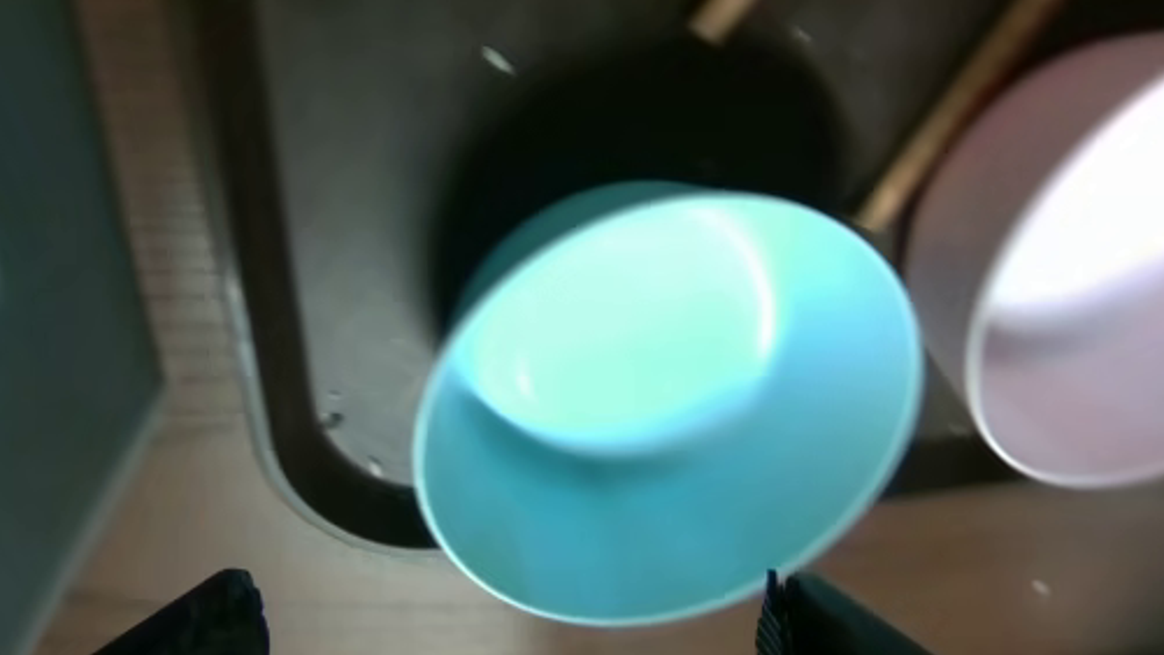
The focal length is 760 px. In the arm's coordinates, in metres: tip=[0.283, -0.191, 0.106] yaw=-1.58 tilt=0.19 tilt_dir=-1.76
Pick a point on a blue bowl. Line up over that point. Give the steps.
Blue bowl: pixel (670, 407)
Going straight down, the gripper lands at: (443, 360)
Offset right in the image ≈ 0.071 m
Offset up in the image ≈ -0.046 m
Image right, in the arm's axes = (cos(yaw), sin(yaw)) = (cos(-1.58), sin(-1.58)) = (-0.009, -1.000)
Image up, in the arm's axes = (-sin(yaw), cos(yaw)) = (1.000, -0.009)
Move = offset right · image right + offset up · image up = 0.071 · (-0.009, -1.000) + (-0.046) · (1.000, -0.009) = (-0.047, -0.071) m
New position = tip + move = (0.283, -0.191) + (-0.047, -0.071) = (0.236, -0.262) m
Length of the move = √((-0.047)² + (-0.071)²) = 0.085 m
Already lined up (within 0.02 m)? 0.085 ≥ 0.02, so no
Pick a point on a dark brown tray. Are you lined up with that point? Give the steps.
Dark brown tray: pixel (333, 22)
Going straight down, the gripper lands at: (443, 360)
Offset right in the image ≈ -0.018 m
Offset up in the image ≈ 0.060 m
Image right, in the arm's axes = (cos(yaw), sin(yaw)) = (cos(-1.58), sin(-1.58)) = (-0.009, -1.000)
Image up, in the arm's axes = (-sin(yaw), cos(yaw)) = (1.000, -0.009)
Move = offset right · image right + offset up · image up = -0.018 · (-0.009, -1.000) + 0.060 · (1.000, -0.009) = (0.060, 0.017) m
New position = tip + move = (0.283, -0.191) + (0.060, 0.017) = (0.343, -0.174) m
Length of the move = √(0.060² + 0.017²) = 0.062 m
Lined up (within 0.02 m)? 0.062 ≥ 0.02, so no
